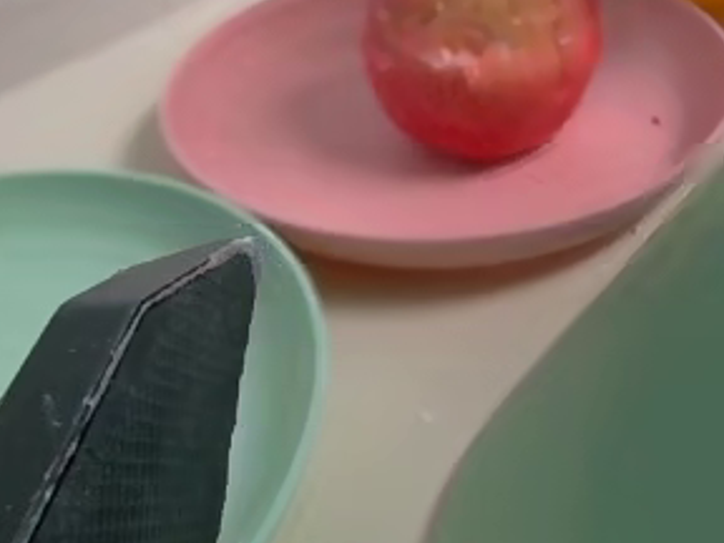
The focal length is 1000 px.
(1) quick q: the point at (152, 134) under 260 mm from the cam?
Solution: no
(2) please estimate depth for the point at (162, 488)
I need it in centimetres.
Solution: roughly 7.9 cm
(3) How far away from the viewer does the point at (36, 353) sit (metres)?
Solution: roughly 0.075 m
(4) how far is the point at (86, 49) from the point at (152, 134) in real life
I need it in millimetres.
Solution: roughly 87 mm
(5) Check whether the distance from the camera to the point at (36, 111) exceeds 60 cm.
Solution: no
